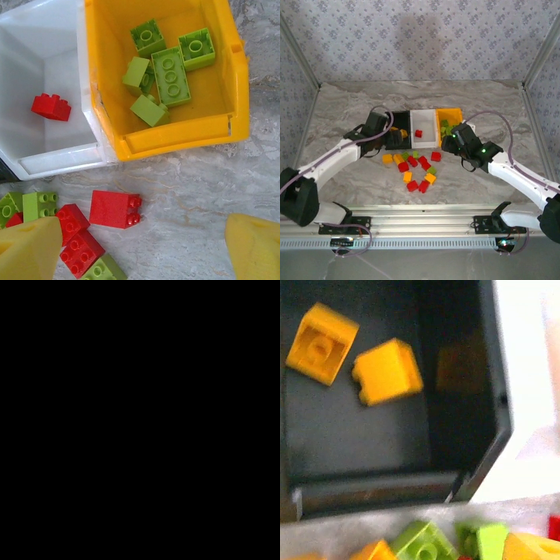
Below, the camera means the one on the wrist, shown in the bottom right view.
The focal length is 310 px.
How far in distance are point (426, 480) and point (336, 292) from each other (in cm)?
14.4

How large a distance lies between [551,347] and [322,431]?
0.21 meters

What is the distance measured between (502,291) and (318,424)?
19.0 cm

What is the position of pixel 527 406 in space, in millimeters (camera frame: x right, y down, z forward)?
(87, -11, 270)

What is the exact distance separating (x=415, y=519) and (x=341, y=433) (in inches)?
3.12

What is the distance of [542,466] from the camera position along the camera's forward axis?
8.32 inches

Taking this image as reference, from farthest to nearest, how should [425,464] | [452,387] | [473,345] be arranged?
[425,464]
[452,387]
[473,345]

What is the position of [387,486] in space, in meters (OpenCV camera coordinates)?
(-0.018, 0.036, 0.169)

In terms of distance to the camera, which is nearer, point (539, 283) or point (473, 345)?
point (473, 345)

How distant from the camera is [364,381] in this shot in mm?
202

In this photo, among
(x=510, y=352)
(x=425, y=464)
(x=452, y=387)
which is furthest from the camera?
(x=510, y=352)

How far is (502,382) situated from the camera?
16.7cm

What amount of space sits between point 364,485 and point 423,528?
0.183 feet

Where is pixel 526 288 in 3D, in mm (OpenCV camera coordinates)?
(89, -112, 283)

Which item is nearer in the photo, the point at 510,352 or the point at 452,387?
the point at 452,387

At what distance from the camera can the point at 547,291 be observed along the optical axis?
28.8cm

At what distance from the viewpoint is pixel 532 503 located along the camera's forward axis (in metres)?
0.26

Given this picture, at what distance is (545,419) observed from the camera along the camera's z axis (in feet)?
0.90

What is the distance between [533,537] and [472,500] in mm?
116

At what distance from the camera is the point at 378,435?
21.4 cm

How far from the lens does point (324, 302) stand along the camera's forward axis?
8.34 inches

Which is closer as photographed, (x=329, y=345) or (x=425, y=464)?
(x=329, y=345)

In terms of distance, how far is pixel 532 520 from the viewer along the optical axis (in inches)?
10.16
